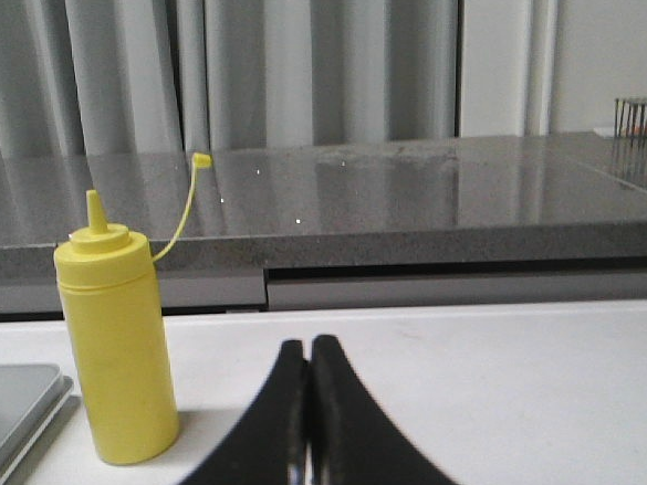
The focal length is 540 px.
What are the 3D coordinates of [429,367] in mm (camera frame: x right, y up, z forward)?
(97, -114, 503)

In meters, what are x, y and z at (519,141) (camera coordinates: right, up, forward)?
(0.375, 0.193, 1.057)

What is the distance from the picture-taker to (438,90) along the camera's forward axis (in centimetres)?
115.8

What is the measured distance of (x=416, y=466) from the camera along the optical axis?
7.0cm

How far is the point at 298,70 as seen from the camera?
1145 mm

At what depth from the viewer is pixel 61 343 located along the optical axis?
58.1cm

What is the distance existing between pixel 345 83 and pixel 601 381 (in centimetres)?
87.8

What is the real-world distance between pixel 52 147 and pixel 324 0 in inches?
27.11

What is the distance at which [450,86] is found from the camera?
3.786ft

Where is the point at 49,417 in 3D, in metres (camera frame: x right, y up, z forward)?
(-0.213, -0.136, 0.425)

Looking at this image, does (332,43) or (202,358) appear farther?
(332,43)

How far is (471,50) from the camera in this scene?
111.9 cm

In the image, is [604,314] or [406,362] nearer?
[406,362]

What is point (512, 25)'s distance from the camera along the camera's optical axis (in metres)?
1.097

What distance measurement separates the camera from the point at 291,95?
1.172m

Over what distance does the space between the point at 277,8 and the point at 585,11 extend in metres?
0.614

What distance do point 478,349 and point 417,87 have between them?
0.783m

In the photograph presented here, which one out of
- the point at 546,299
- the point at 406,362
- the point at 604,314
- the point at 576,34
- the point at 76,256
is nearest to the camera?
the point at 76,256

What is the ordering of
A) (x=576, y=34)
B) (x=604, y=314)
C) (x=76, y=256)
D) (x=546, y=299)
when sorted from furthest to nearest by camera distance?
(x=576, y=34), (x=546, y=299), (x=604, y=314), (x=76, y=256)

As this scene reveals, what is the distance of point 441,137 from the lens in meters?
1.184

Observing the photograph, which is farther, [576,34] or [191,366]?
[576,34]

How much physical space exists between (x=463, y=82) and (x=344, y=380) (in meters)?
1.144

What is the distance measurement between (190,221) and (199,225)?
27mm
